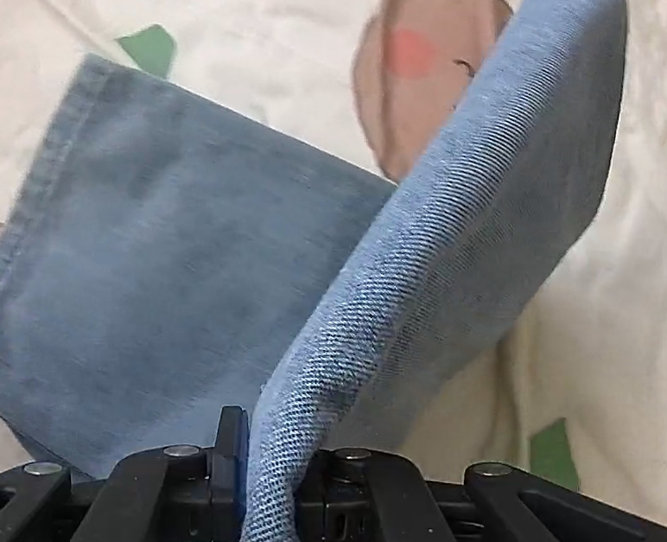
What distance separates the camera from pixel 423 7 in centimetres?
41.6

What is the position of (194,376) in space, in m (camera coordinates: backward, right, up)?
(-0.362, -0.079, -0.061)

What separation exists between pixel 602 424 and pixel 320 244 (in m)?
0.209

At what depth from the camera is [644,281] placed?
38.7cm

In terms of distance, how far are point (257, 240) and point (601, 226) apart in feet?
0.722

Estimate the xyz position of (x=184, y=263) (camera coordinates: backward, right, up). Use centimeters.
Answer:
(-35.9, -8.4, 0.4)

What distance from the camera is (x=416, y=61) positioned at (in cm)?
41.0

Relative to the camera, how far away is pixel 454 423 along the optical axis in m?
0.373

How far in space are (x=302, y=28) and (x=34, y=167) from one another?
0.654 ft

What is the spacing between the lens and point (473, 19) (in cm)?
41.5

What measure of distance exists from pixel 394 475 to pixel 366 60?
360 mm

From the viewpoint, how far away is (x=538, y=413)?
374 mm

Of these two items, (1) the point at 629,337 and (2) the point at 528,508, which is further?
(1) the point at 629,337

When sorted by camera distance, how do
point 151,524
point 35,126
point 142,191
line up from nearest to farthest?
point 151,524
point 142,191
point 35,126

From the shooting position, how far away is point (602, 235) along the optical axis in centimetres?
39.3

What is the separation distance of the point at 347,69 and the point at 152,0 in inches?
5.98

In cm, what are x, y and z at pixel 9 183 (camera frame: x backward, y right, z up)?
(-40.4, -22.2, 6.1)

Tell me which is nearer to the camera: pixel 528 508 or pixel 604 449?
pixel 528 508

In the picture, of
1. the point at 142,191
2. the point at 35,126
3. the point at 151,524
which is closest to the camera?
the point at 151,524

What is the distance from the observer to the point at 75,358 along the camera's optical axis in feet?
1.140

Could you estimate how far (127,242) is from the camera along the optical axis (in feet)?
1.160

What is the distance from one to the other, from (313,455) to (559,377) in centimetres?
31.4

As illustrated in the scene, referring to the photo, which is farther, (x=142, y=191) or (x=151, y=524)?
(x=142, y=191)
